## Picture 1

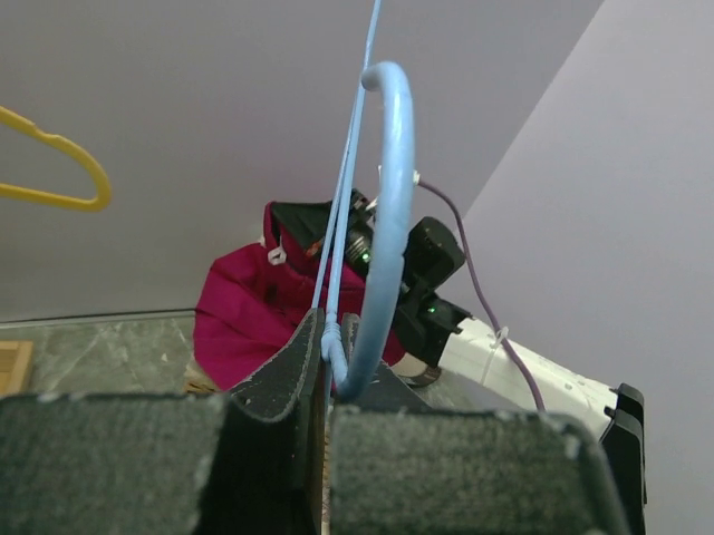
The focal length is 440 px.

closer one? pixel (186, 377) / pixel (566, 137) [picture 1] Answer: Pixel (186, 377).
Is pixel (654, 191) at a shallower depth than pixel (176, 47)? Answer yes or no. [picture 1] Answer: No.
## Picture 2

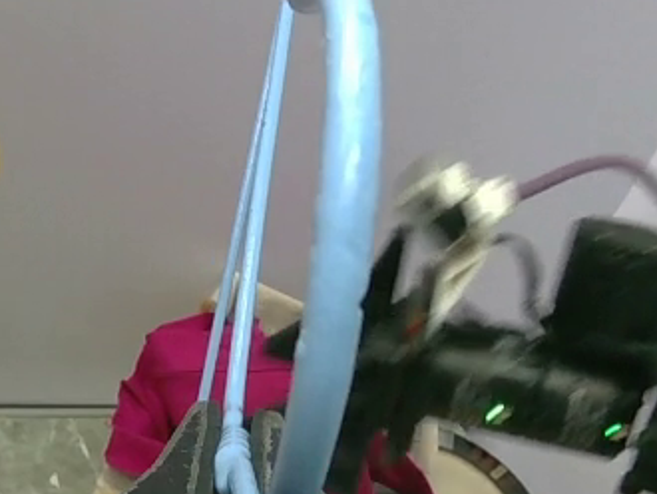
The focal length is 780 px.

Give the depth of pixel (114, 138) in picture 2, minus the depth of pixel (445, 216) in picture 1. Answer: -32.5 cm.
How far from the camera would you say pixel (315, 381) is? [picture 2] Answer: Roughly 6.8 cm.
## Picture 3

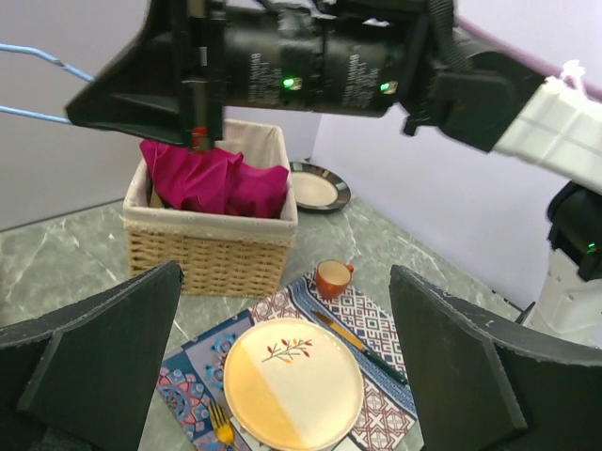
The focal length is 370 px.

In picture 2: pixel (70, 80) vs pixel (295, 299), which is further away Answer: Pixel (295, 299).
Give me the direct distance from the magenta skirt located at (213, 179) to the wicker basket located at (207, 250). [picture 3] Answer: Roughly 11.0 cm.
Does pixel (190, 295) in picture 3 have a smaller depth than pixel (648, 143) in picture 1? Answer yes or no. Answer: Yes.
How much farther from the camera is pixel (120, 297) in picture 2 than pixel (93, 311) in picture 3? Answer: 69.0 cm.
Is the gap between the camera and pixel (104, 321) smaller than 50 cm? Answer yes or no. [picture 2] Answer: No.
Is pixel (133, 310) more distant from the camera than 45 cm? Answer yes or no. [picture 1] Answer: Yes.
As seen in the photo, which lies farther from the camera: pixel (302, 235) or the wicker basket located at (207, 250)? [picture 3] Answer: Pixel (302, 235).
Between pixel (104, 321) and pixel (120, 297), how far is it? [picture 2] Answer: Roughly 3.3 cm.
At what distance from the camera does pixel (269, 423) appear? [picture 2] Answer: Roughly 13.1 cm.
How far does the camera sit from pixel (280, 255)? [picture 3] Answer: Roughly 59.6 cm.
